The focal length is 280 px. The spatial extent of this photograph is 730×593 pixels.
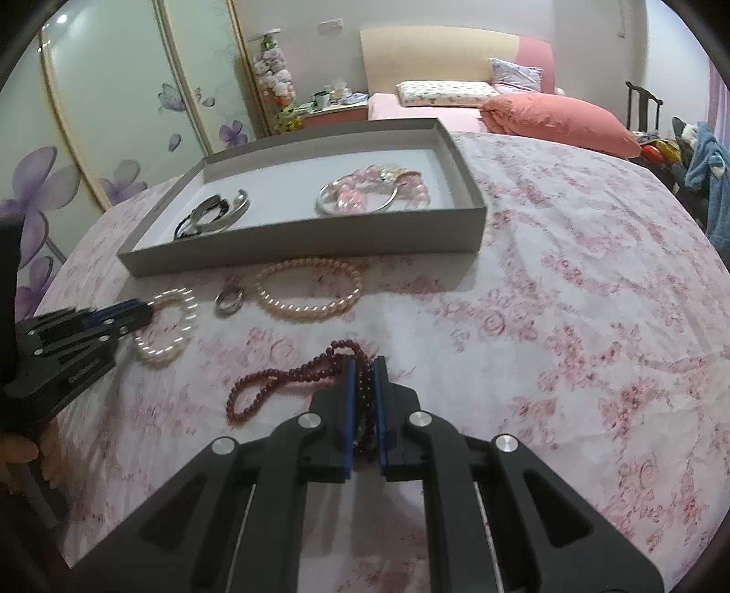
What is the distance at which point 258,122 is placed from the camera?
1.765 m

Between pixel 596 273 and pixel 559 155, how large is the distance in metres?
0.227

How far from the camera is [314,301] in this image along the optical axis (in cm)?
16.4

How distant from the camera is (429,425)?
0.074 meters

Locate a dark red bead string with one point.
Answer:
(310, 373)

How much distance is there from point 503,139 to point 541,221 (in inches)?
7.59

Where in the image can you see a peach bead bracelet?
(308, 294)

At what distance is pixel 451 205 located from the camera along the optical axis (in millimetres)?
204

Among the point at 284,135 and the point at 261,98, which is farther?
the point at 261,98

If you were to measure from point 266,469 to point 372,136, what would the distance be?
0.331 metres

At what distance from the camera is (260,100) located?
165.9 cm

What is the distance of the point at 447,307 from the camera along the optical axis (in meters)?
0.148

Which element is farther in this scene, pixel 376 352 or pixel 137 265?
pixel 137 265

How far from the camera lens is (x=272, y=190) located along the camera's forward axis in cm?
26.5

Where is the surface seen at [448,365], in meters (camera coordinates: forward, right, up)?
(0.127, 0.041, -0.032)

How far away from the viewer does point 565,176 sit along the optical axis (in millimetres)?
228

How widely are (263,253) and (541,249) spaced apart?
0.193 metres

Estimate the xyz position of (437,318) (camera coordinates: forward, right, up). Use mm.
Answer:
(145, 39, -11)

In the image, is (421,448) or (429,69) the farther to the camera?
(429,69)
